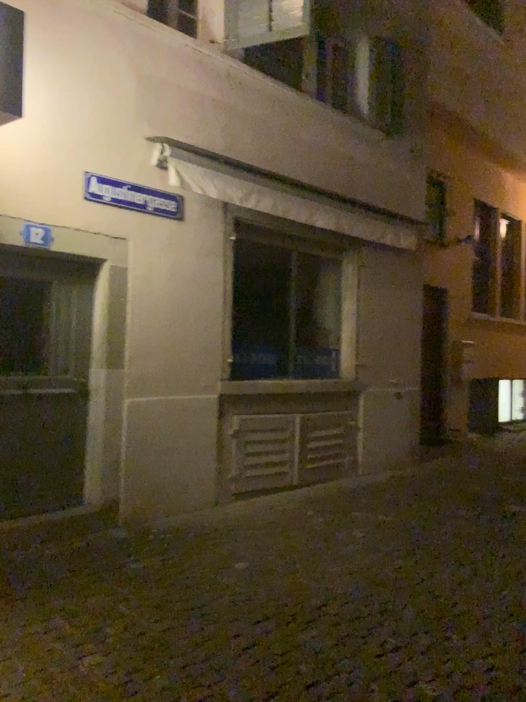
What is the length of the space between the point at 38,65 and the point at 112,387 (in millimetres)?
2393

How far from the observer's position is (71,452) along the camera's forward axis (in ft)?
14.9

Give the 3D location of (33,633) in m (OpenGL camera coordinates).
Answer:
(-1.16, -1.47, -2.97)

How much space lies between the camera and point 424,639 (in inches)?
122

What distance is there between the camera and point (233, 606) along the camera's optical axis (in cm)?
336

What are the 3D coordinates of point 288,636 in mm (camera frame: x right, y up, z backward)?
(135, -1530, -3068)

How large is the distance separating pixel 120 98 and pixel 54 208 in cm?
110

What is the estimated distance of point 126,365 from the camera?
4.75m

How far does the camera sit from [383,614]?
11.0 ft

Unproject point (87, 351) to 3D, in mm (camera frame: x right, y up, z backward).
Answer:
(-1354, -60, -4562)

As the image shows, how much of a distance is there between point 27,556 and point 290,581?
173 centimetres

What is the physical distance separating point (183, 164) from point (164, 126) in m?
0.41

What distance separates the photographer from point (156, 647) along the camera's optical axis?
2896mm

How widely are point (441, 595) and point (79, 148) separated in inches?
157

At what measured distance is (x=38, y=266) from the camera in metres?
4.36

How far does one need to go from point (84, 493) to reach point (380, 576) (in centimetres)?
229

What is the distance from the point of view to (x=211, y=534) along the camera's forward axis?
4.44 meters

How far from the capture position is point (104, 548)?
160 inches
